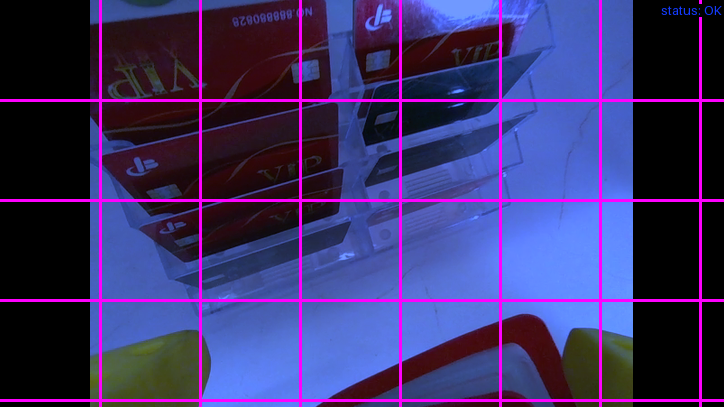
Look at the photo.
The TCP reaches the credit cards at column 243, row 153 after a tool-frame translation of 0.057 m to the left, 0.033 m up and 0.070 m forward.
